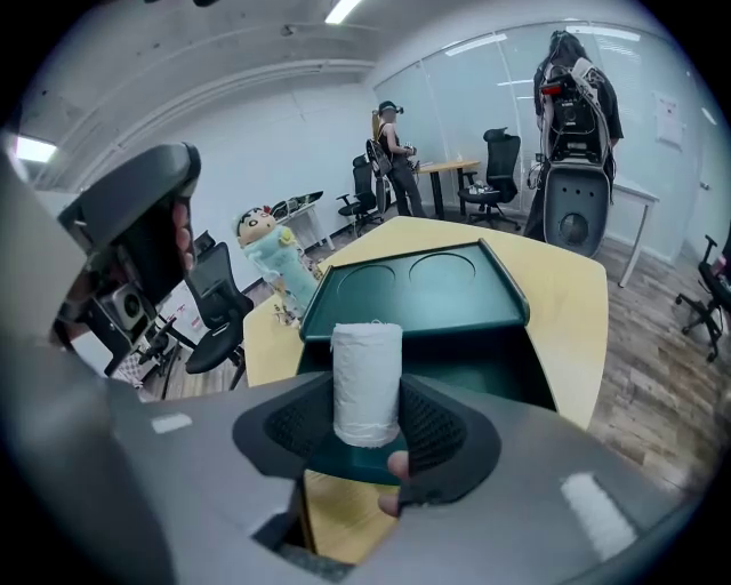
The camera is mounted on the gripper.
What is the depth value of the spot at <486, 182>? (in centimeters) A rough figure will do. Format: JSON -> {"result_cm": 176}
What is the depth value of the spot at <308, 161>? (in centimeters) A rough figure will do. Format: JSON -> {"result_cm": 212}
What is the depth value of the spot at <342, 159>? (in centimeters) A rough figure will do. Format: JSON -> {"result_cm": 235}
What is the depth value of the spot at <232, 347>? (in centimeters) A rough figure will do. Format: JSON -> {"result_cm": 80}
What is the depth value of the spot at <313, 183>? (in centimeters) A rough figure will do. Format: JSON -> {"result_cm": 230}
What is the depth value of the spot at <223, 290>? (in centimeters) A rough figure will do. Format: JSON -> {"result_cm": 85}
